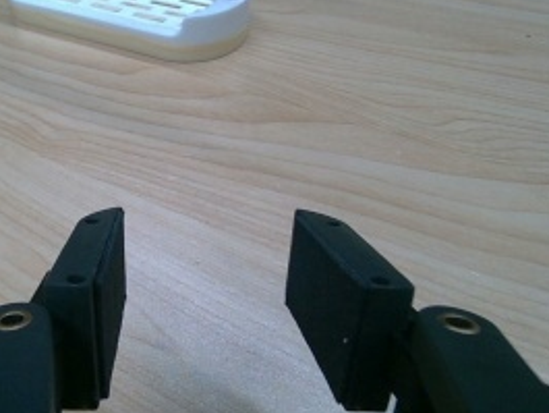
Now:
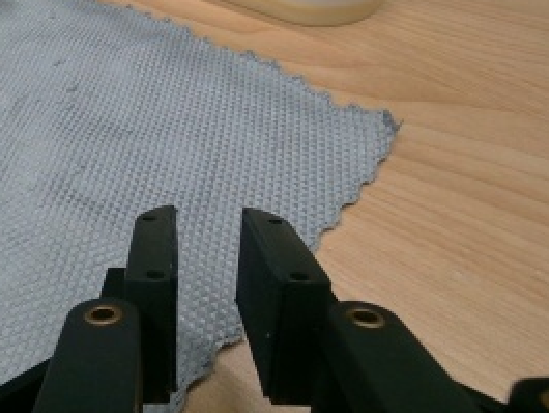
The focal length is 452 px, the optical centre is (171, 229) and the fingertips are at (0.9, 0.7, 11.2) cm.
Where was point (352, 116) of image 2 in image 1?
[219, 140]
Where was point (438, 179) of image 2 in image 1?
[291, 189]
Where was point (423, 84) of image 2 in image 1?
[281, 106]
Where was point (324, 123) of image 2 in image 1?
[194, 148]
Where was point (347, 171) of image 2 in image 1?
[212, 188]
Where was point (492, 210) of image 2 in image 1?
[335, 211]
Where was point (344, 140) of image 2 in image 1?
[210, 161]
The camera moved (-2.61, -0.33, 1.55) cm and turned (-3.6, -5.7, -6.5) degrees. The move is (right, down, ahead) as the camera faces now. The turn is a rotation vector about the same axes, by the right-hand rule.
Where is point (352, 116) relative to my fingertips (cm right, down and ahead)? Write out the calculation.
Same point in image 1: (219, 140)
Lens distortion: small
Without the rotation = (219, 140) rotated by (3.6, 5.7, 6.5) degrees = (278, 117)
Shift in x = 278 - 352 = -74 px
Pixels from centre = 278 - 171 = 107 px
Depth = (focal length · move right - pixels from centre · move ahead) / shift = (452 · (-2.61) - 107 · 1.55) / (-74) = (-1179.72 - 165.85) / (-74) = -1345.57 / (-74) = 18.2 cm
Right of the camera = (x - centre x) · depth / focal length = (352 - 171) · 18.2 / 452 = 7.3 cm
Down from the camera = (y - centre y) · depth / focal length = (116 - 229) · 18.2 / 452 = -4.5 cm
Offset = (right, down, depth) - fingertips = (7.3, -4.5, 18.2) - (0.9, 0.7, 11.2) = (6.4, -5.2, 7.0) cm
Would the fingertips close on that exact spot? no
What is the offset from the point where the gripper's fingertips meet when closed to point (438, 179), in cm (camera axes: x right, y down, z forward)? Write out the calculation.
Same point in image 1: (291, 189)
Lens distortion: small
Without the rotation = (291, 189) rotated by (3.6, 5.7, 6.5) degrees = (347, 175)
Shift in x = 347 - 438 = -91 px
Pixels from centre = 347 - 171 = 176 px
Depth = (focal length · move right - pixels from centre · move ahead) / shift = (452 · (-2.61) - 176 · 1.55) / (-91) = (-1179.72 - 272.8) / (-91) = -1452.52 / (-91) = 16.0 cm
Right of the camera = (x - centre x) · depth / focal length = (438 - 171) · 16.0 / 452 = 9.5 cm
Down from the camera = (y - centre y) · depth / focal length = (179 - 229) · 16.0 / 452 = -1.8 cm
Offset = (right, down, depth) - fingertips = (9.5, -1.8, 16.0) - (0.9, 0.7, 11.2) = (8.6, -2.5, 4.8) cm
Would the fingertips close on that exact spot? no
